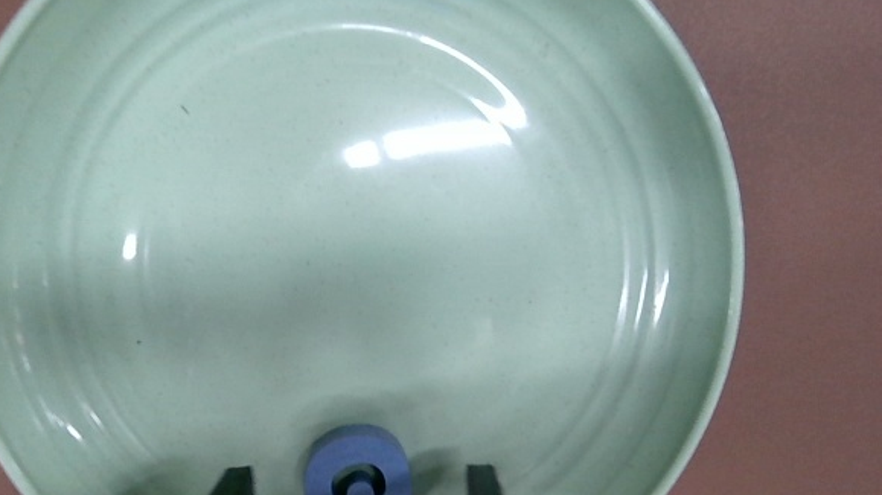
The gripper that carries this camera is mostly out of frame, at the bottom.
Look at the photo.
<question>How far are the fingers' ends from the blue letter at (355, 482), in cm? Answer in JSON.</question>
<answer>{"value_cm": 0.4}</answer>
